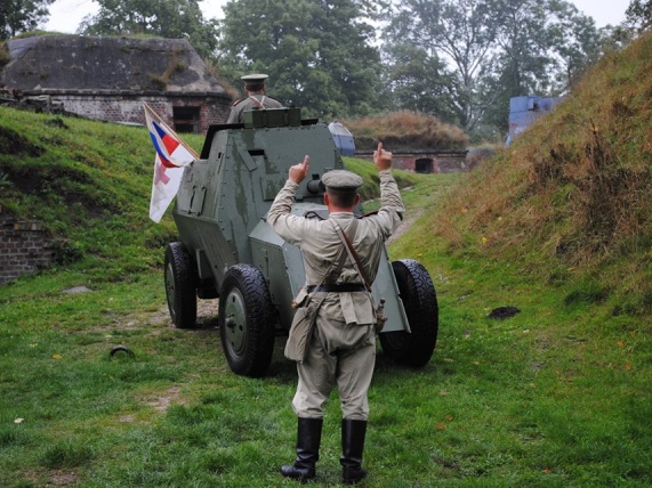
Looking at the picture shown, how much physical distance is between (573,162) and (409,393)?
672cm

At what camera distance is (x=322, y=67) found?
54.8 meters

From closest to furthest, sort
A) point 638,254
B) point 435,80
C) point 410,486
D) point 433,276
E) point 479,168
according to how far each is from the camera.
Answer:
1. point 410,486
2. point 638,254
3. point 433,276
4. point 479,168
5. point 435,80

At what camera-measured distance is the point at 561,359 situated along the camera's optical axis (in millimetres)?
8529

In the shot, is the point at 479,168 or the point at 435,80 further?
the point at 435,80

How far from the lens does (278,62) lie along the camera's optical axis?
169 ft

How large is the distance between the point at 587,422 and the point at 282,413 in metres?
2.36

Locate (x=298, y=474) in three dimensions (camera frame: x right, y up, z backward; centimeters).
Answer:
(-18, -148, -558)

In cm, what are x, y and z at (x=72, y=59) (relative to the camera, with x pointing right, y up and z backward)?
(-1054, 766, -3609)

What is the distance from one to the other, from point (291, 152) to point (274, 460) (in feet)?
14.1

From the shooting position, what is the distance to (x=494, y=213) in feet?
45.9

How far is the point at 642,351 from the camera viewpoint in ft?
27.3

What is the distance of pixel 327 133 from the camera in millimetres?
9672

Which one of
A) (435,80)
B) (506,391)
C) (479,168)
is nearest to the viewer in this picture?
(506,391)

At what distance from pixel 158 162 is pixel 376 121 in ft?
121

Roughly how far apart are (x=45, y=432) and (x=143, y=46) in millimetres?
32844

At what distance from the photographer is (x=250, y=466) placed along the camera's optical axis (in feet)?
19.0

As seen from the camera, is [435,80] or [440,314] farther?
[435,80]

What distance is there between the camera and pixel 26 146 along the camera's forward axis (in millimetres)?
19601

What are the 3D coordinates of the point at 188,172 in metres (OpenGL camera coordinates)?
(-1.74, 0.90, -11.01)

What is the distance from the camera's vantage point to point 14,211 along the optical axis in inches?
672

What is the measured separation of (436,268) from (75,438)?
8.00 meters

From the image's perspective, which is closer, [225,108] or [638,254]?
[638,254]
